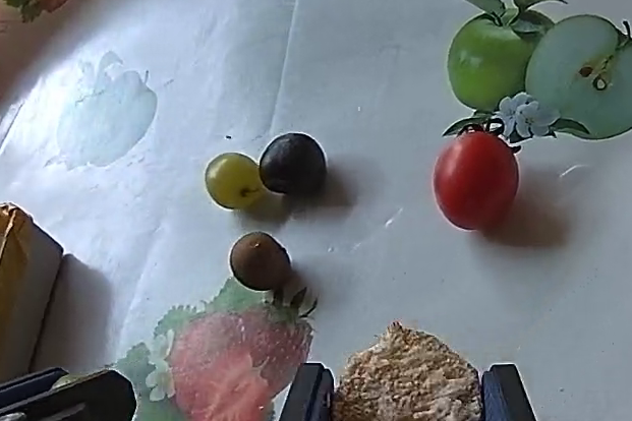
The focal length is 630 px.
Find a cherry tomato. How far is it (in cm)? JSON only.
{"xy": [478, 175], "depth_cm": 20.7}
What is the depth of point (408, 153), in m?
0.250
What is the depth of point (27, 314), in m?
0.256
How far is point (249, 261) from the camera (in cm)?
22.6
